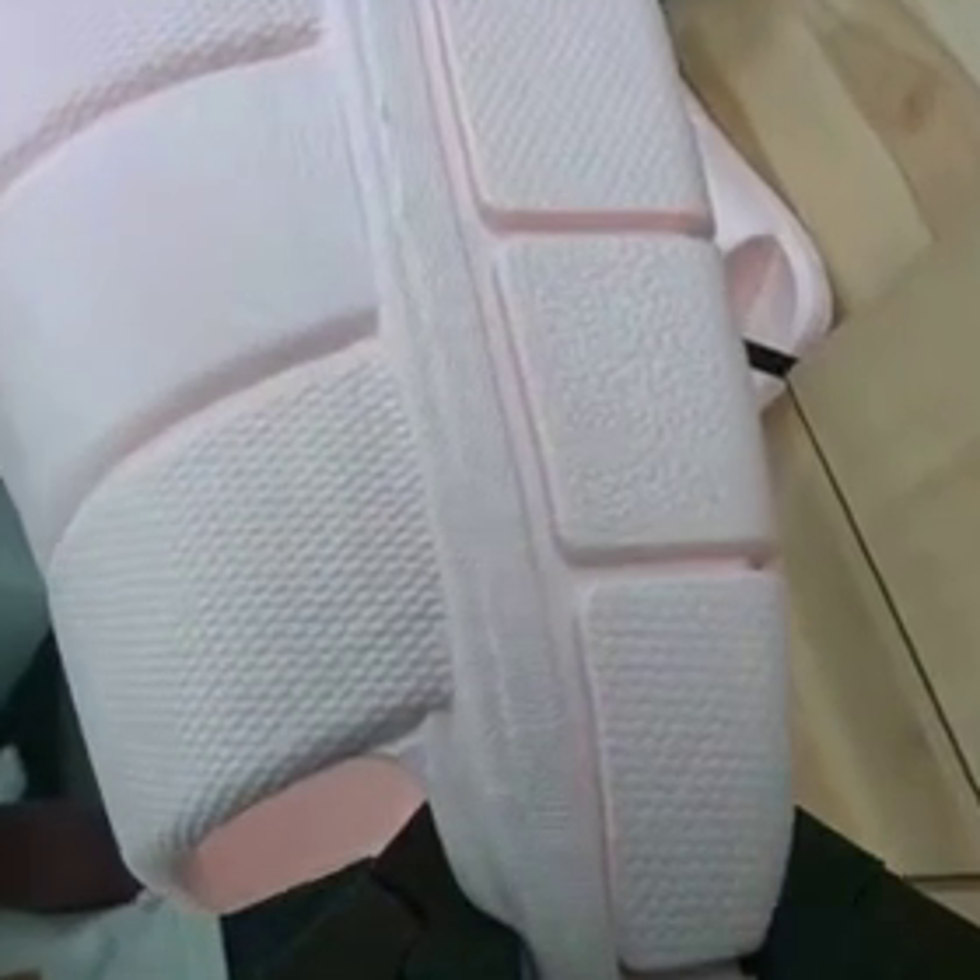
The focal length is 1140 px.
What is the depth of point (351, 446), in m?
0.079
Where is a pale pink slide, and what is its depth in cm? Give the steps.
Location: (306, 187)
Opposite edges: (63, 639), (766, 480)
Size in pixels = sqrt((766 - 63)**2 + (639 - 480)**2) = 721 px
Real size ~ 5.4 cm
Depth = focal length * real size / size in pixels = 1140 * 5.4 / 721 = 8.5 cm
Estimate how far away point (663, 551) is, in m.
0.077
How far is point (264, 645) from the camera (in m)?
0.080
